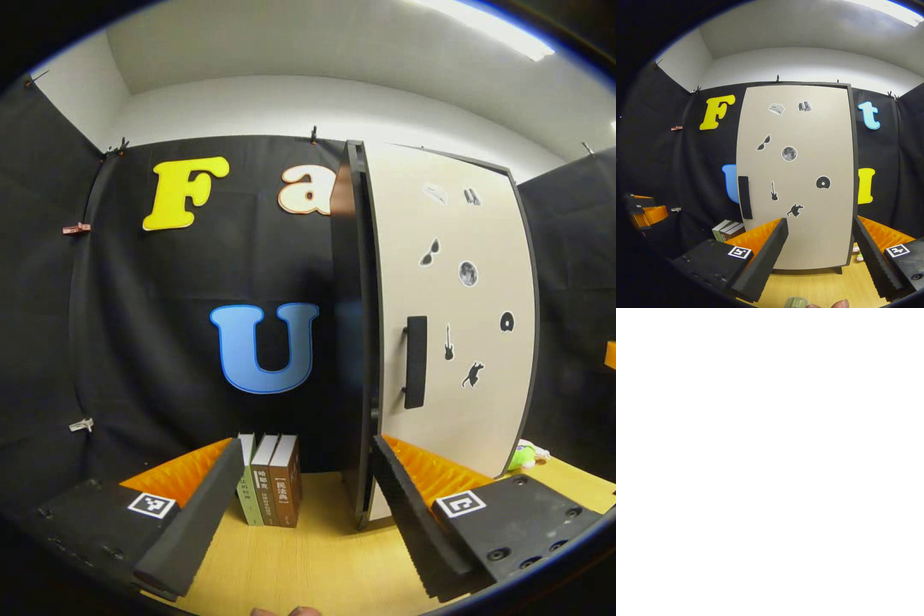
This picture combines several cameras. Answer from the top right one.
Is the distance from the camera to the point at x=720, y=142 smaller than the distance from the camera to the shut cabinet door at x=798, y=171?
No

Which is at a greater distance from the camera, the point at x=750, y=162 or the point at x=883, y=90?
The point at x=883, y=90

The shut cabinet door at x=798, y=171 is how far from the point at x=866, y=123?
836mm

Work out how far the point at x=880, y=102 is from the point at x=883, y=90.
227mm

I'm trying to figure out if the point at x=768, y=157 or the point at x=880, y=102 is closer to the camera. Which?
The point at x=768, y=157

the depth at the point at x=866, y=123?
829mm

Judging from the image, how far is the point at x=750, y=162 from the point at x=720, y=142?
672mm

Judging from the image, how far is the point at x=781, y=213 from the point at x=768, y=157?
199mm

